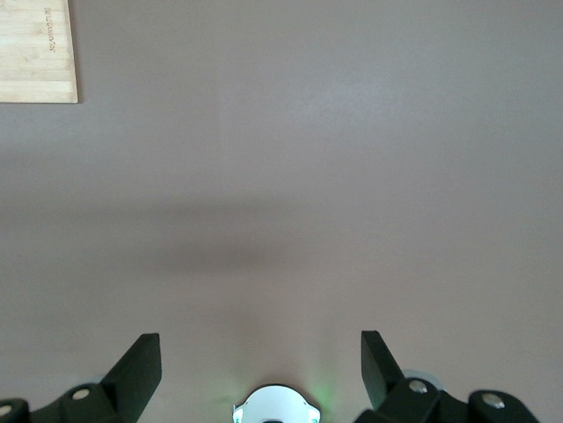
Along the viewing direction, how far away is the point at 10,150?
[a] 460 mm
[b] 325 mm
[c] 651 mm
c
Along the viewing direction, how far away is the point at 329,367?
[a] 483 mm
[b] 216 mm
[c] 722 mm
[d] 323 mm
c
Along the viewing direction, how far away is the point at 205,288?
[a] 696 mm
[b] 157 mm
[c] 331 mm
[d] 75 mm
a
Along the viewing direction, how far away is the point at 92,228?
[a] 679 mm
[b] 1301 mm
a
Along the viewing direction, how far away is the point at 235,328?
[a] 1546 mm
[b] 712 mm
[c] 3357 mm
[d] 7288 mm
b
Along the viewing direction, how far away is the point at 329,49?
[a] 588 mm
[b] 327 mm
a
